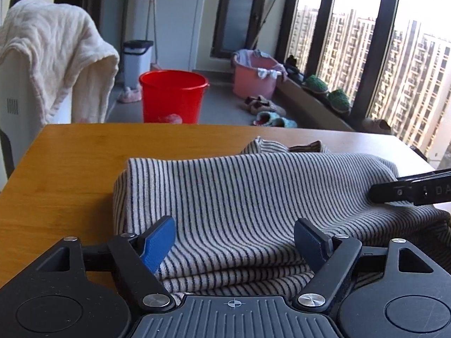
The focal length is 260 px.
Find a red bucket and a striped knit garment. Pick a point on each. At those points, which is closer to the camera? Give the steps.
Red bucket: pixel (172, 94), depth ~ 111.3 cm
Striped knit garment: pixel (235, 208), depth ~ 15.9 cm
Depths: 15.9 < 111.3
Closer to the camera: striped knit garment
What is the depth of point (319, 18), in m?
1.74
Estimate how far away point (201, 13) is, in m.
2.14
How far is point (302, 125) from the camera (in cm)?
176.9
